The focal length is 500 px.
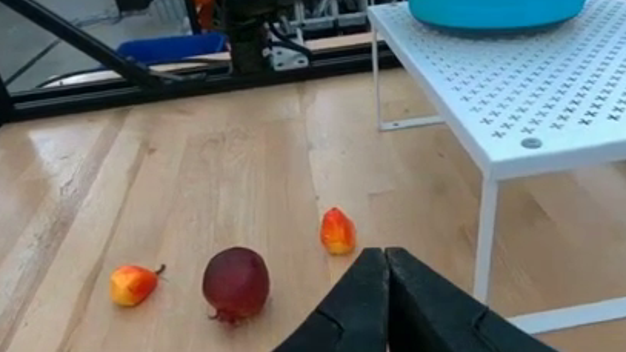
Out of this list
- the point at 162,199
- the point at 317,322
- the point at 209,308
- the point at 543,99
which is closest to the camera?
the point at 317,322

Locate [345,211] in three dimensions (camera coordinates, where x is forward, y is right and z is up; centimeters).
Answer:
(45.1, 3.0, -3.2)

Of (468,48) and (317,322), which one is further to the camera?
(468,48)

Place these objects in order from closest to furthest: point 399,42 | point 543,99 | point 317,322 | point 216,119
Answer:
point 317,322 < point 543,99 < point 399,42 < point 216,119

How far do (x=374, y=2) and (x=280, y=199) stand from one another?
2018mm

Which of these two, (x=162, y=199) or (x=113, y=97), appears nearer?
(x=162, y=199)

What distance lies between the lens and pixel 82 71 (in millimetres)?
843

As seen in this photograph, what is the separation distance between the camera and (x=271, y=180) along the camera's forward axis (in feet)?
1.673

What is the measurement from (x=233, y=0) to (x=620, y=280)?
544 mm

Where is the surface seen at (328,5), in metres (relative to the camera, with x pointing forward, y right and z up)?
(2.264, 0.072, 0.773)

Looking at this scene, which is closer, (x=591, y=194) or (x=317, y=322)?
(x=317, y=322)

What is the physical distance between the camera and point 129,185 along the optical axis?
53.4 cm

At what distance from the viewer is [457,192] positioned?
453 mm

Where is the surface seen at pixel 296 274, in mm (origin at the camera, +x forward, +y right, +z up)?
(388, -13, -77)

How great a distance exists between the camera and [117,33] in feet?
11.880

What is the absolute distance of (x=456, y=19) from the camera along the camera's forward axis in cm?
37.8

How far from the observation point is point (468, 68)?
13.49 inches

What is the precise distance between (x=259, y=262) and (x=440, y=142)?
0.273m

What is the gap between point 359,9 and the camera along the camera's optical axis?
234.0 centimetres

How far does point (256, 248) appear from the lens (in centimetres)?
42.1

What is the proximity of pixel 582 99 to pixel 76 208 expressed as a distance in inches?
18.14

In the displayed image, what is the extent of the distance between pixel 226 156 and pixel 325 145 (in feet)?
0.366

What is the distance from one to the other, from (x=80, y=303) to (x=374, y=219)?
0.246 m
